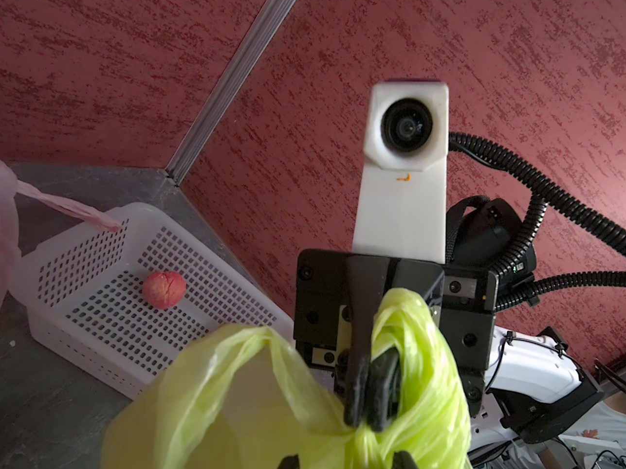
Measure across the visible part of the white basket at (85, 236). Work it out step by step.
Physical size ≈ 24.9 cm
Opposite edges: (94, 376), (201, 241)
Size in the image = √((201 − 94)² + (376 − 241)²) = 172 px
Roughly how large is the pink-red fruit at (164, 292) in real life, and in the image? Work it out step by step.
Physical size ≈ 5.8 cm
Opposite edges: (164, 272), (164, 310)
Size in the image = 310 − 272 = 38 px
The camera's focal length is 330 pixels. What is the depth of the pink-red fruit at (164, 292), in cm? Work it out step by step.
Depth = focal length × physical size / size in the image = 330 × 5.8 / 38 = 50.4 cm
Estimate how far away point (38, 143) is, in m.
0.56
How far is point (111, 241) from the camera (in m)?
0.50
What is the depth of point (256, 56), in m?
0.74
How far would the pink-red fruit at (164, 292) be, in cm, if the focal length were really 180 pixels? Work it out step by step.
Depth = focal length × physical size / size in the image = 180 × 5.8 / 38 = 27.5 cm
